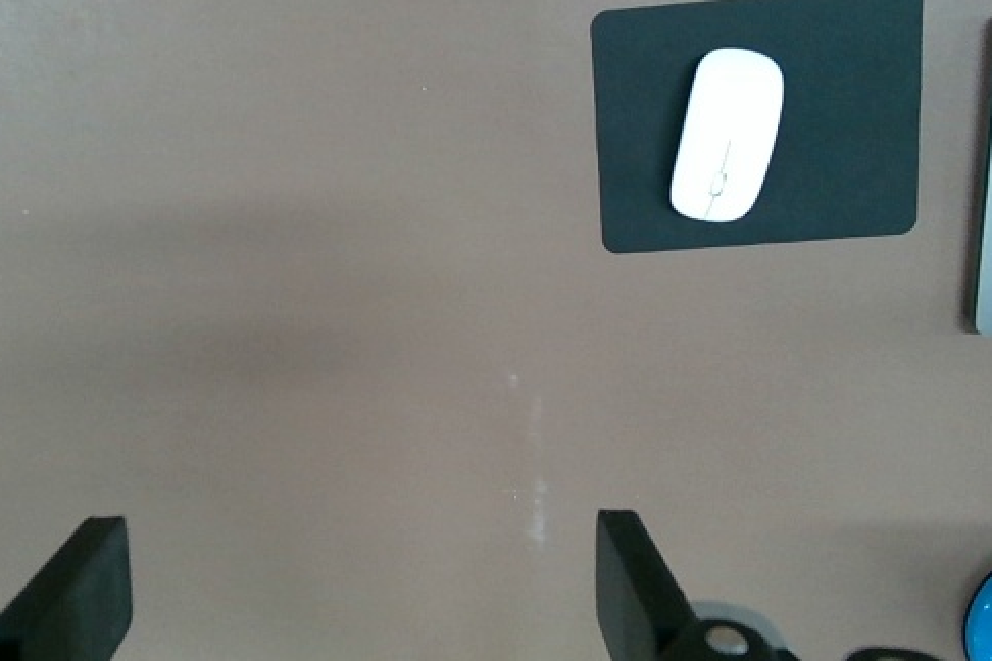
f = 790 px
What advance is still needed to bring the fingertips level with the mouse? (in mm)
344
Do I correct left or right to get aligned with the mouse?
right
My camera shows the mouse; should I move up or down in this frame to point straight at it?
up
